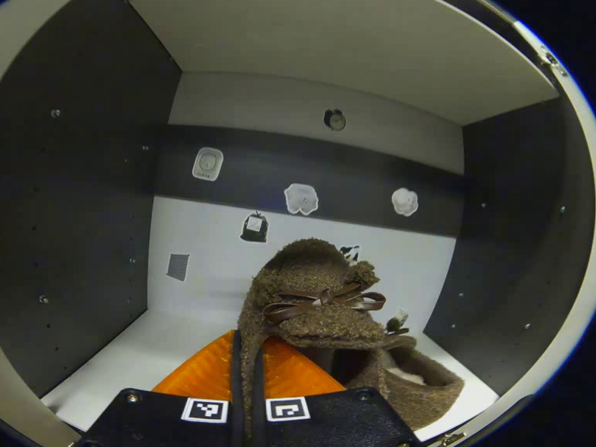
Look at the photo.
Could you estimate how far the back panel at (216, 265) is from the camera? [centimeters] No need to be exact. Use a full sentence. From the lens, the back panel at (216, 265) is about 31 centimeters away.
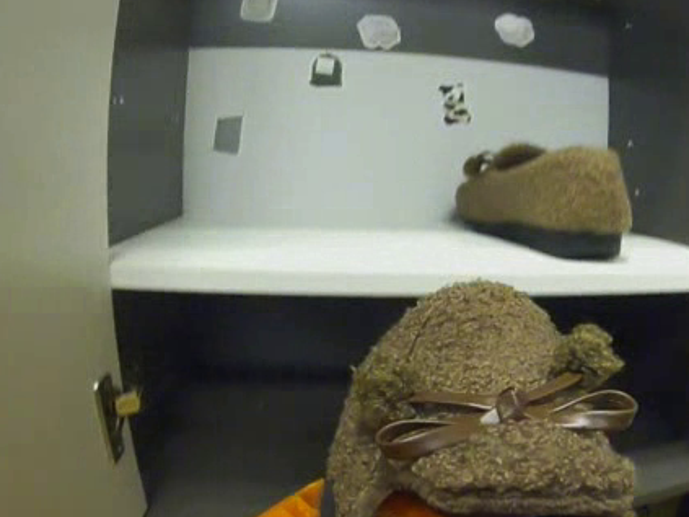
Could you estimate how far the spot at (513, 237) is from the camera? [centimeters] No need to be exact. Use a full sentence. From the lens, the spot at (513, 237) is about 38 centimeters away.
